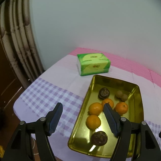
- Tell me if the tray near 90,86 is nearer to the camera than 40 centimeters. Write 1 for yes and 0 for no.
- 1
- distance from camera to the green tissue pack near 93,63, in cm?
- about 29 centimeters
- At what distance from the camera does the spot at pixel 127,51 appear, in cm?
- about 41 centimeters
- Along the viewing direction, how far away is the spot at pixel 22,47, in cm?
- about 66 centimeters
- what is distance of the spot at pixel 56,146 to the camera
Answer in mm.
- about 138 millimeters
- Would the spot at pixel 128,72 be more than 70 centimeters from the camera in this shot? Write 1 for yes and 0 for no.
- 0
